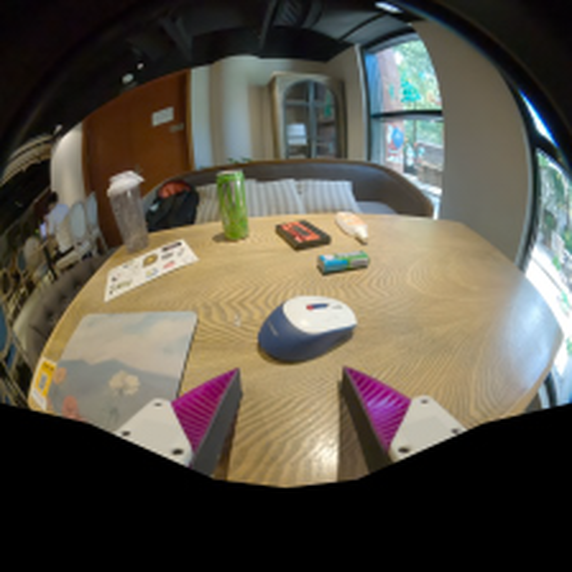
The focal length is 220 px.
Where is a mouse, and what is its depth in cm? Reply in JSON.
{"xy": [302, 328], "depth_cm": 21.8}
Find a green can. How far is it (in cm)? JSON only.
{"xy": [231, 190], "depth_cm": 41.3}
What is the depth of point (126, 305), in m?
0.309
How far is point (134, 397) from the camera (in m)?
0.174
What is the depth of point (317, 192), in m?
1.232
